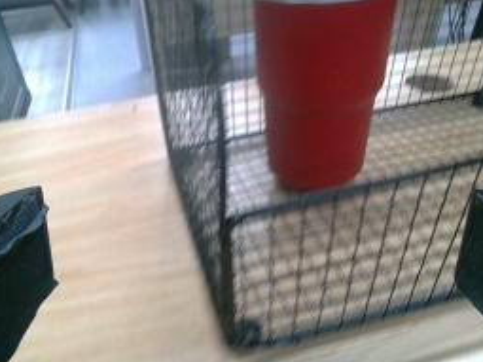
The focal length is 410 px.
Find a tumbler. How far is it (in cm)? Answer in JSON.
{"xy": [321, 72], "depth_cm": 23.5}
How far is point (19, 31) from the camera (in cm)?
298.1
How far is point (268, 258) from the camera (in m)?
0.266
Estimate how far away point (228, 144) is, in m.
0.371
